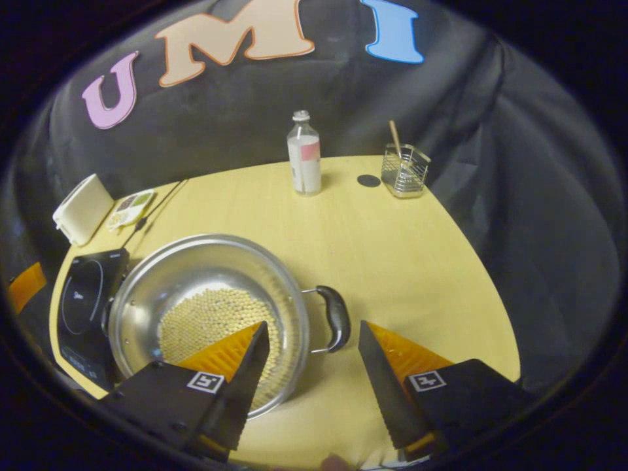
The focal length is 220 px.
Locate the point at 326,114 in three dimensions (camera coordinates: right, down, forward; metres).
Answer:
(0.031, -0.337, 0.438)

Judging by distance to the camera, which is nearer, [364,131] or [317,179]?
[317,179]

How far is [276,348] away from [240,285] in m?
0.112

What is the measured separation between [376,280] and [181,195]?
1.746 feet

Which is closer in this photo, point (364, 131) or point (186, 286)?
point (186, 286)

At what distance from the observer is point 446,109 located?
1.309ft

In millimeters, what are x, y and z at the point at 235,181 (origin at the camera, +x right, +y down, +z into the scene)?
(-202, -159, 502)

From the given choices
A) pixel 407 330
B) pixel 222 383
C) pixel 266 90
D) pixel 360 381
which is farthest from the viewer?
pixel 266 90

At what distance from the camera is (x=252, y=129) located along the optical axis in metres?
0.450

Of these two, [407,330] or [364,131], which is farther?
[364,131]

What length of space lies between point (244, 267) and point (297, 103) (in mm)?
428

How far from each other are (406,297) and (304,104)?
1.638 feet

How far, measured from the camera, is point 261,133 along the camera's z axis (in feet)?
1.523

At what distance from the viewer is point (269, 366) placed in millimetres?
199

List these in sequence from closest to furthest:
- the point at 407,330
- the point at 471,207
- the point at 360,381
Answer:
the point at 360,381, the point at 407,330, the point at 471,207

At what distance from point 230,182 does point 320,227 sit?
0.297 m

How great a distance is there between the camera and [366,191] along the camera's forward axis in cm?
44.0

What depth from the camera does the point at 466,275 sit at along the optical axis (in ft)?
0.910

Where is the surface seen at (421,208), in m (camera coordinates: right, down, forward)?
(0.224, -0.065, 0.395)

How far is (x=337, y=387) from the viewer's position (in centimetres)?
18.3

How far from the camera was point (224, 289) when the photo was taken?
28.3 cm

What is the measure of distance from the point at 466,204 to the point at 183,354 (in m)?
0.912

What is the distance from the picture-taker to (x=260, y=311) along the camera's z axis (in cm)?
26.2
